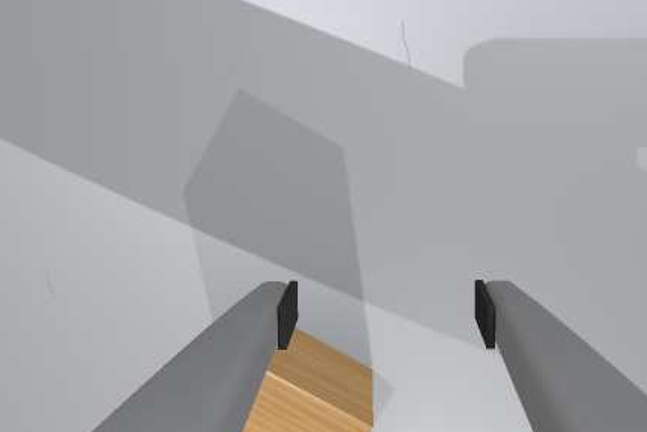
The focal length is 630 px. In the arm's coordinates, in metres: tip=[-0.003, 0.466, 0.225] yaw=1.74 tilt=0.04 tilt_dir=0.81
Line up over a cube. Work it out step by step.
Cube: pixel (306, 406)
Where the gripper would land: (378, 189)
Error right in the image ~ -0.031 m
Error up in the image ~ -0.079 m
Image right, in the arm's axes = (cos(yaw), sin(yaw)) = (cos(1.74), sin(1.74)) = (-0.168, 0.986)
Image up, in the arm's axes = (-sin(yaw), cos(yaw)) = (-0.986, -0.168)
Move = error right * image right + error up * image up = -0.031 * (-0.168, 0.986) + (-0.079) * (-0.986, -0.168) = (0.083, -0.017) m
Target = tip + move = (-0.003, 0.466) + (0.083, -0.017) = (0.080, 0.449) m
Distance to move = sqrt(0.083**2 + (-0.017)**2) = 0.085 m
Lined up before the move (within 0.02 m)? 0.085 >= 0.02, so no
